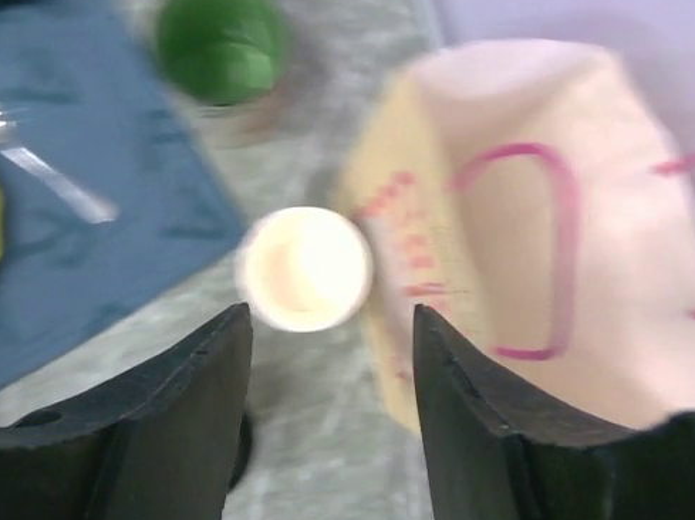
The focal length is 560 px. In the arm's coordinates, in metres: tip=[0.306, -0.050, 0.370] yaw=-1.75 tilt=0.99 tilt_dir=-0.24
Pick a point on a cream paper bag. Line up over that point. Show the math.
Cream paper bag: pixel (510, 199)
Spot straight below the gripper: (311, 316)
Error right in the image ≈ 0.128 m
Error up in the image ≈ 0.076 m
Image right, in the arm's axes = (cos(yaw), sin(yaw)) = (cos(-1.75), sin(-1.75)) = (-0.178, -0.984)
Image up, in the arm's axes = (-sin(yaw), cos(yaw)) = (0.984, -0.178)
Move = error right · image right + error up · image up = 0.128 · (-0.178, -0.984) + 0.076 · (0.984, -0.178) = (0.052, -0.139) m
New position = tip + move = (0.306, -0.050) + (0.052, -0.139) = (0.358, -0.189) m
Length of the move = √(0.052² + (-0.139)²) = 0.148 m
Lined up already (within 0.02 m)? 0.148 ≥ 0.02, so no
